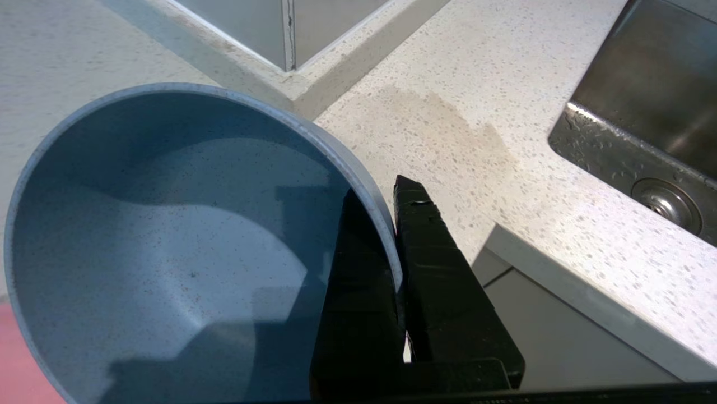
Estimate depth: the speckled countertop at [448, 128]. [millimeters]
Approximately 347 mm.

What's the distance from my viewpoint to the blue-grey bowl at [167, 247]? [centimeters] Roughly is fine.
I'd say 17 cm.

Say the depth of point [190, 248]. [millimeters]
About 169 mm.

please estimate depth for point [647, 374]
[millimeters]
Somewhere near 346 mm.

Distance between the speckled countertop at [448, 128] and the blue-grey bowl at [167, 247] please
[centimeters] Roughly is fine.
I'd say 27 cm.

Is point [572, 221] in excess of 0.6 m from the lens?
No

